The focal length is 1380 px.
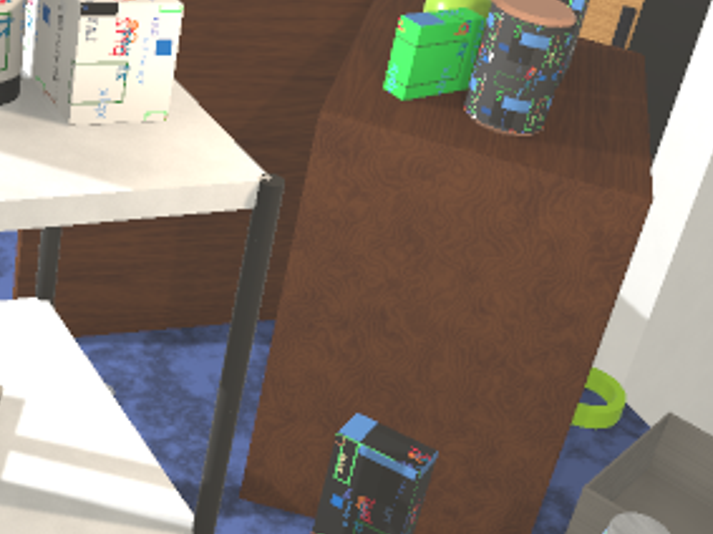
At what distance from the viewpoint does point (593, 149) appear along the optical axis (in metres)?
1.24

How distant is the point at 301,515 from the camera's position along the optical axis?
1.39 m

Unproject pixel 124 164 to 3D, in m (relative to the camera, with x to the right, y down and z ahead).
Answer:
(-0.127, -0.056, 0.771)

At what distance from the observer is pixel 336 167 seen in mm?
1206

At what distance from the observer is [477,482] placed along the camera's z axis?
1341mm

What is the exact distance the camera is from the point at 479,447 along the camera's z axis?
132.1cm

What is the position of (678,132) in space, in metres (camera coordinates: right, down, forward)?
(0.528, -0.220, 2.261)

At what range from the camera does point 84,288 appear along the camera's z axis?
5.069ft

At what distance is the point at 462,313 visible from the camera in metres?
1.25

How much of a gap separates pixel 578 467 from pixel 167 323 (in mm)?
505

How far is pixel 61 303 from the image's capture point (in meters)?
1.54

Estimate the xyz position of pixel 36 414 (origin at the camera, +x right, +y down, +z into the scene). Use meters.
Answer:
(-0.229, 0.106, 0.994)

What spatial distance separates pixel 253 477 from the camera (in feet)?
4.53
